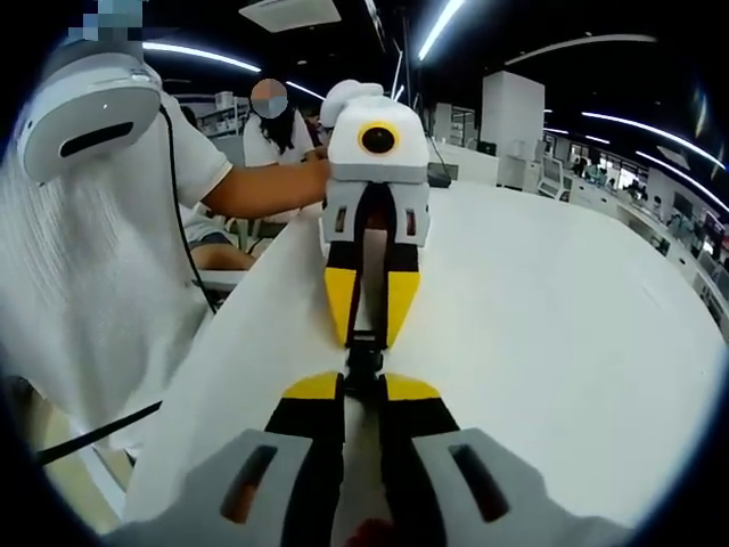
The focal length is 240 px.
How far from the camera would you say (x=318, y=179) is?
0.320 metres

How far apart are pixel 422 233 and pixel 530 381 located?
13.0 cm

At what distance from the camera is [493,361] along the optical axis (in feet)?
0.449

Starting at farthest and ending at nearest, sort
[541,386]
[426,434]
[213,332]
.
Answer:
[213,332]
[541,386]
[426,434]

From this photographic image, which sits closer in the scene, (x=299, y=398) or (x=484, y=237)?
(x=299, y=398)

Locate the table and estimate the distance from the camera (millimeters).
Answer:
(546, 341), 148 millimeters

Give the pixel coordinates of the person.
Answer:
[91,252]

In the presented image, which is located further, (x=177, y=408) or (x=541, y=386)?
(x=541, y=386)

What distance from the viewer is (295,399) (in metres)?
0.087

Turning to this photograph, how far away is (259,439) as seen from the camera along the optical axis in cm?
5.7

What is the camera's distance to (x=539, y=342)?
14.8 centimetres

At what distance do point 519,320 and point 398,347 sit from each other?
0.110 metres

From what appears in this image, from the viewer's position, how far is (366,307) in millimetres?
180

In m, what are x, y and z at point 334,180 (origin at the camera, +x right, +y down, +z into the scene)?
(-0.024, -0.078, 0.187)

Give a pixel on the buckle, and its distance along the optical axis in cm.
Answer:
[363, 358], 13.5 cm

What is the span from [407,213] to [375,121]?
0.073 m

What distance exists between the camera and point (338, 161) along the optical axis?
167 mm

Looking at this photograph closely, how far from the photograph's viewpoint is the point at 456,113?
453.7cm

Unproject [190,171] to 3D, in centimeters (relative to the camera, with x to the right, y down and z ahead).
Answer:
(-25.0, -15.2, 26.2)

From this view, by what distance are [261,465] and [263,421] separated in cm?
6.0
